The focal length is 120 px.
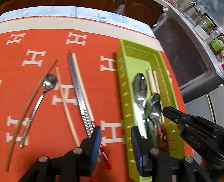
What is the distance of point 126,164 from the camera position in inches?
7.05

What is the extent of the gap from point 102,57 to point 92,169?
24.0cm

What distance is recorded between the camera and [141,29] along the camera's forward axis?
41.5 cm

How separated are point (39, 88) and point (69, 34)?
161 mm

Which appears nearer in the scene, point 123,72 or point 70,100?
point 70,100

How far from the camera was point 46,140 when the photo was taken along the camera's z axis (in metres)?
0.151

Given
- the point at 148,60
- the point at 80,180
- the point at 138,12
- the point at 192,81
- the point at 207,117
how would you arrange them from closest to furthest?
1. the point at 80,180
2. the point at 148,60
3. the point at 207,117
4. the point at 192,81
5. the point at 138,12

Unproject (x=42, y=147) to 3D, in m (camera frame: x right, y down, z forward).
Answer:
(-0.111, 0.088, 0.144)

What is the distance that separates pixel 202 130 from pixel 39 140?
0.802 ft

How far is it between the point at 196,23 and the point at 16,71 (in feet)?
3.571

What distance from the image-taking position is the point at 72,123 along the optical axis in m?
0.178

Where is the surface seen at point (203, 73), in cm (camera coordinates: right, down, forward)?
(48.8, -10.8, 47.5)

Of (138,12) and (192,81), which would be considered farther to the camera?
(138,12)

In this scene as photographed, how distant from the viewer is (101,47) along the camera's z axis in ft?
0.907

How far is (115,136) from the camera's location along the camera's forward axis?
19.6cm

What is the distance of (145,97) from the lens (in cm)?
22.9

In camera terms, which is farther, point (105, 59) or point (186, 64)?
point (186, 64)

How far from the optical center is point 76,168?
0.188ft

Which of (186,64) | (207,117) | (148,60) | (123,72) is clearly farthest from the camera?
(186,64)

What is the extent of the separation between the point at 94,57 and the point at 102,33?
0.102 metres

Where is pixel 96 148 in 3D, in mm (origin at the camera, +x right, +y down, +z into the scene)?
(-13, 46, 84)

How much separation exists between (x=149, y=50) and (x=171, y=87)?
11.6 cm

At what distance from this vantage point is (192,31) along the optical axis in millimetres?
494
